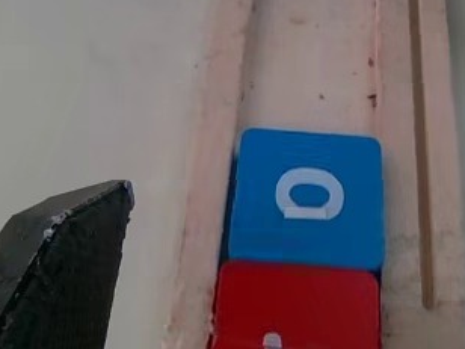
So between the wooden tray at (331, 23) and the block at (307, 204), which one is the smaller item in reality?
the block

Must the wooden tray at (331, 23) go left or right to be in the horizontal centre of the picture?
left

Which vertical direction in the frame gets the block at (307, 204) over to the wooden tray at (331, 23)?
up

